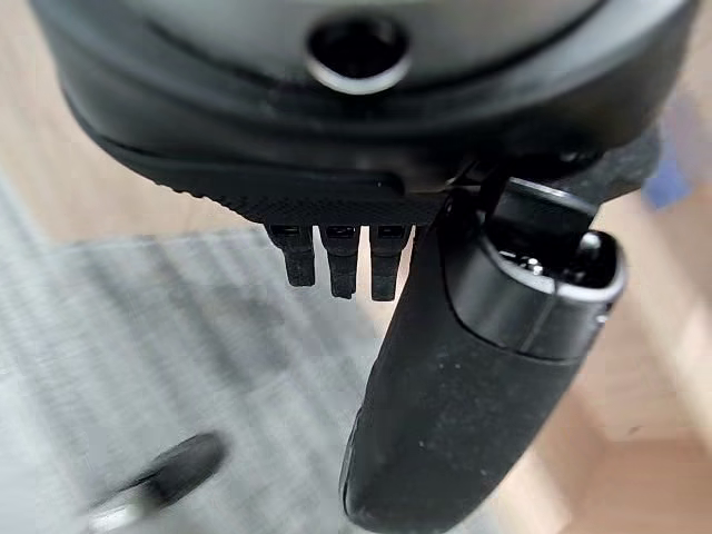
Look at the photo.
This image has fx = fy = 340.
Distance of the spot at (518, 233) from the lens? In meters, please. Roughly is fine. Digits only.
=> 0.06
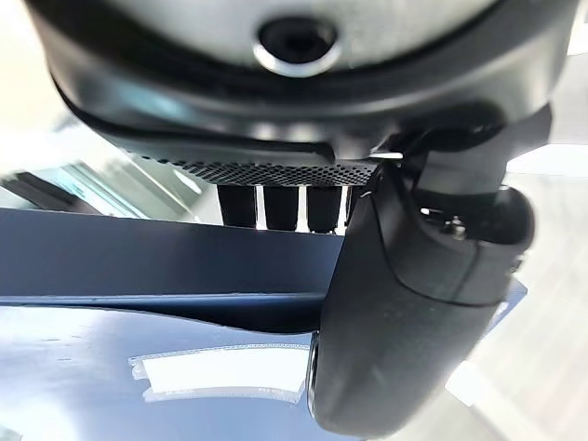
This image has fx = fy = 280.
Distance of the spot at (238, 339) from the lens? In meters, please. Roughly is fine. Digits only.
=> 0.10
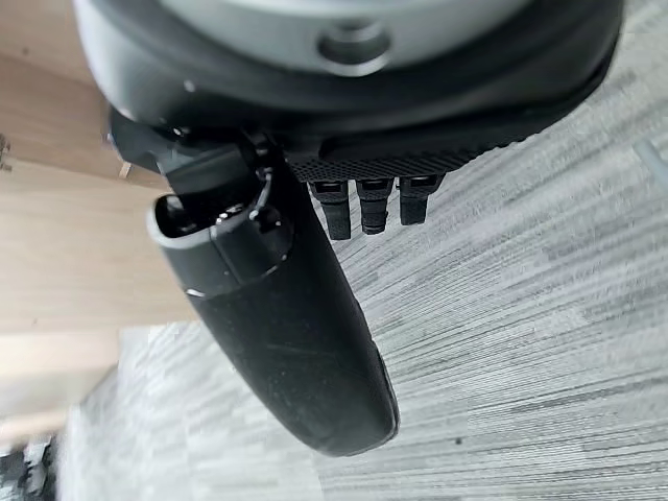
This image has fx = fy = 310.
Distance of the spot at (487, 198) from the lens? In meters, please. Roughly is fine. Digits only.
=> 0.60
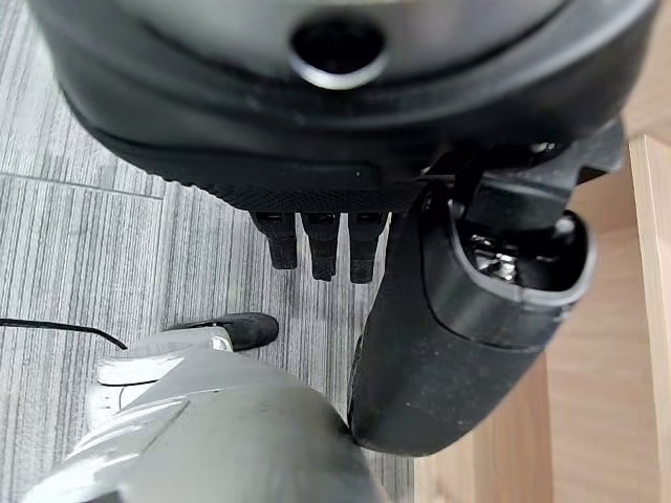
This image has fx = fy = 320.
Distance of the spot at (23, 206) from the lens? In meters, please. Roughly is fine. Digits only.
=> 0.49
